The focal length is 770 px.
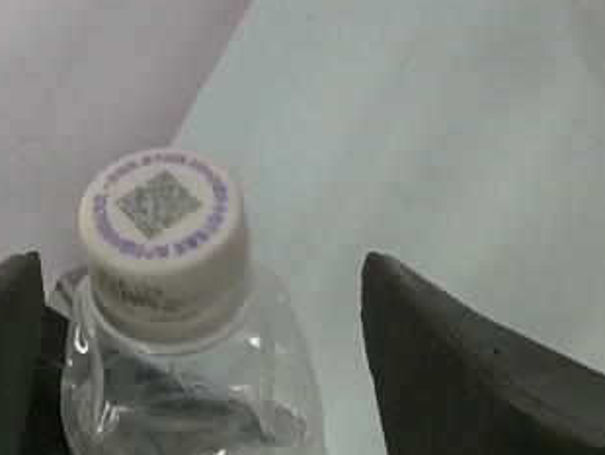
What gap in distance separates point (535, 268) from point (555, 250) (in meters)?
0.01

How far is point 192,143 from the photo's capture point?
0.77 meters

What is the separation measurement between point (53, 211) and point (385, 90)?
1.316ft

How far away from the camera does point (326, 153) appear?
63.6cm

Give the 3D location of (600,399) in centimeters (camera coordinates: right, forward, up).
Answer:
(3.1, 8.5, -1.8)

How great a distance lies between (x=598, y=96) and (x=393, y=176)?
0.496 feet

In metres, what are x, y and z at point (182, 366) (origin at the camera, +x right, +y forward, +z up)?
(-0.025, 0.156, -0.028)

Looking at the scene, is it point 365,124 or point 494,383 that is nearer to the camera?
point 494,383

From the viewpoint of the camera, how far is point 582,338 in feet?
1.46

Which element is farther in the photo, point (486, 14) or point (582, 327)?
point (486, 14)

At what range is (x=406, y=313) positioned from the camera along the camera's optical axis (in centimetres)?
11.9

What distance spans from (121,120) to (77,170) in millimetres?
74

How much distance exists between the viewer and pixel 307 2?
728 mm

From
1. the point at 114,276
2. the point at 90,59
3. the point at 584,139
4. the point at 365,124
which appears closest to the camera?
the point at 114,276

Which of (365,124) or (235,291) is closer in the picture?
(235,291)

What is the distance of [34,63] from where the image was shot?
73.9 centimetres

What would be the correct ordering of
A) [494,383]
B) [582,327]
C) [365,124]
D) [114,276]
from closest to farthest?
[494,383] < [114,276] < [582,327] < [365,124]

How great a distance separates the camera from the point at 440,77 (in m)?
0.58

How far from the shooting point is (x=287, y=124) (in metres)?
0.68

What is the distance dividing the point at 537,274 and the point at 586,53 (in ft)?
0.67

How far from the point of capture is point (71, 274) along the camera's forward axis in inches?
33.06

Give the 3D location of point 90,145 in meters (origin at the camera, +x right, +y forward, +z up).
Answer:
(-0.230, 0.808, 0.089)

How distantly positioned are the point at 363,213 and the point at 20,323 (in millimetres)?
465
